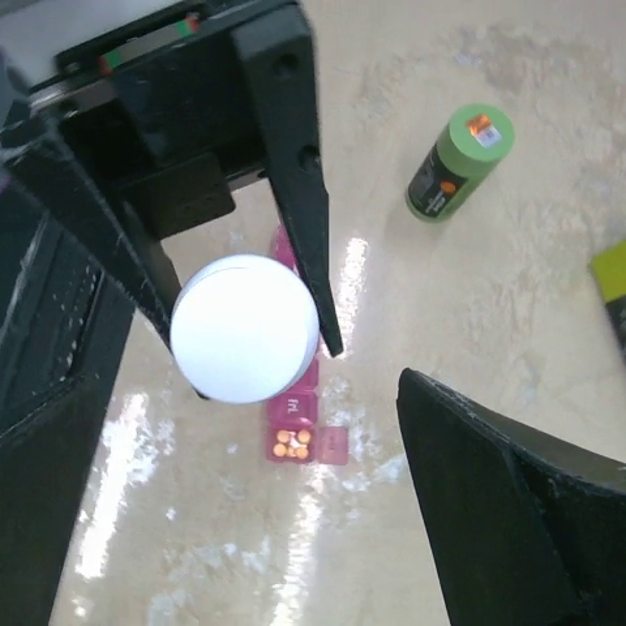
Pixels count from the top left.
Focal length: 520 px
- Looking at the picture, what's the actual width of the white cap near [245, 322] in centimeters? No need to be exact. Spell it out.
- four centimetres
